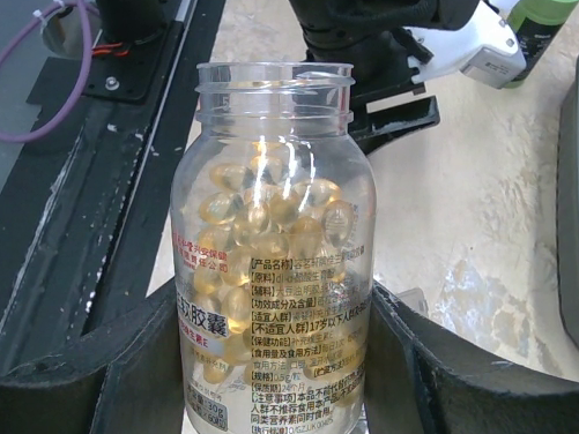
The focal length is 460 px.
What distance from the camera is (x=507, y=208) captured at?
42.8 cm

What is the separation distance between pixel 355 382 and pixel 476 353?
0.116ft

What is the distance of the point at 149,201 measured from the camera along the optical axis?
0.413m

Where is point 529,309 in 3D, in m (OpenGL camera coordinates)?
(0.201, -0.078, -0.381)

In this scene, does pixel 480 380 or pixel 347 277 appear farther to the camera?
pixel 347 277

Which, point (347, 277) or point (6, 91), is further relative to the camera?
point (6, 91)

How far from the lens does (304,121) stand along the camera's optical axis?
0.092 meters

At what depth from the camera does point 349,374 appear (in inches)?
4.25

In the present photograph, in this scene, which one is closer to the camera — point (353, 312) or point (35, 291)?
point (353, 312)

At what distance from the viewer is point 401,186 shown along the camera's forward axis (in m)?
0.433

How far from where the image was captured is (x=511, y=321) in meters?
0.375

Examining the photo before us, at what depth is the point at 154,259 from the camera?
1.267 ft

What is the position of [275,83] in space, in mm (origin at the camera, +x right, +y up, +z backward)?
(-3, 26, -88)

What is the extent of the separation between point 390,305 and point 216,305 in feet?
0.145

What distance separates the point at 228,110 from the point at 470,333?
34.0 cm

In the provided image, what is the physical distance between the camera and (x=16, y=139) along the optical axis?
1.337 ft

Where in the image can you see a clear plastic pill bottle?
[273,178]

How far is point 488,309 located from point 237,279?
34.2cm
